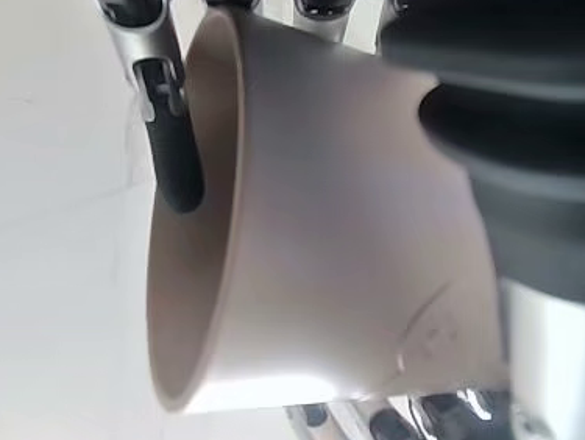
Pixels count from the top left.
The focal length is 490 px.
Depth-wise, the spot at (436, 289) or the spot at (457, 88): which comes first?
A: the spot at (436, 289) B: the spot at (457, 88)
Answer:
B: the spot at (457, 88)
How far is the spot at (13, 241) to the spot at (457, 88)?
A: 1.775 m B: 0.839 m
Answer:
B: 0.839 m
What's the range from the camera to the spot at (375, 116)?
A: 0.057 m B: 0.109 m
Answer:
B: 0.109 m
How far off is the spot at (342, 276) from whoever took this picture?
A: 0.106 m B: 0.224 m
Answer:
A: 0.106 m
